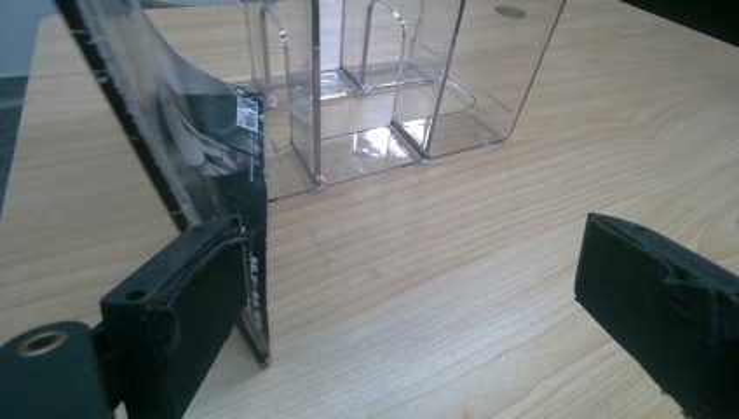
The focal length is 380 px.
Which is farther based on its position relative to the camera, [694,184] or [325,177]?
[694,184]

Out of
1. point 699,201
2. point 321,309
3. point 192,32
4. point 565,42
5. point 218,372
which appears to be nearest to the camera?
point 218,372

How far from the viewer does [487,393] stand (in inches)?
6.36

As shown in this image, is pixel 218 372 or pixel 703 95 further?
pixel 703 95

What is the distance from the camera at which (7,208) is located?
202mm

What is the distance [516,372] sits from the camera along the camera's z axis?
16.9 centimetres

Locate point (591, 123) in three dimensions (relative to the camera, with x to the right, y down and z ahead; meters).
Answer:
(0.195, -0.076, 0.330)

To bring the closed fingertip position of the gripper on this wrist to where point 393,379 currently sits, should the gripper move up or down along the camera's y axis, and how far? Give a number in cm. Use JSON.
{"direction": "down", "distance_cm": 6.5}

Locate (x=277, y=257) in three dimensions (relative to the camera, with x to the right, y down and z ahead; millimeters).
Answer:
(-49, 25, 200)

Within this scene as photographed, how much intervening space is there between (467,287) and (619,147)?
209mm

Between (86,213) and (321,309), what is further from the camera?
(86,213)

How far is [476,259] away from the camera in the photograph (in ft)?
0.695

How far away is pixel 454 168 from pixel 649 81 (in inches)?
11.91

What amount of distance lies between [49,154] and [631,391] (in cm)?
34.3

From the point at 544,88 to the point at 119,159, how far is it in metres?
0.366

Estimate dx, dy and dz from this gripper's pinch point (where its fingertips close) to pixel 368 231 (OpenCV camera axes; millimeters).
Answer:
(-10, 5, 104)

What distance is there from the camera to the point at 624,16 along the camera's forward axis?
22.28 inches

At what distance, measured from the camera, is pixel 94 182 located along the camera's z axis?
22.1 cm

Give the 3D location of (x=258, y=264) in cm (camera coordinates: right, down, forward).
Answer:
(-5.3, 2.6, 18.2)

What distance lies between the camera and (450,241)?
0.717 ft

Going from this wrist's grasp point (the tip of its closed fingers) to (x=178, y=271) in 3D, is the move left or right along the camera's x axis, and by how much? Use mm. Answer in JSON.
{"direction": "left", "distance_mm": 44}

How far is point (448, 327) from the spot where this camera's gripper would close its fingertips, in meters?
0.088

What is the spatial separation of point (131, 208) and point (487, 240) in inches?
8.02

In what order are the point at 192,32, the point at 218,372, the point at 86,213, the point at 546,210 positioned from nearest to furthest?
the point at 218,372 < the point at 86,213 < the point at 546,210 < the point at 192,32

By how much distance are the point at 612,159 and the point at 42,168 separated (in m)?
0.392

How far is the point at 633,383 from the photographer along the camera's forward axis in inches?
6.74

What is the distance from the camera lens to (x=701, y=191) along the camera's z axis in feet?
0.911
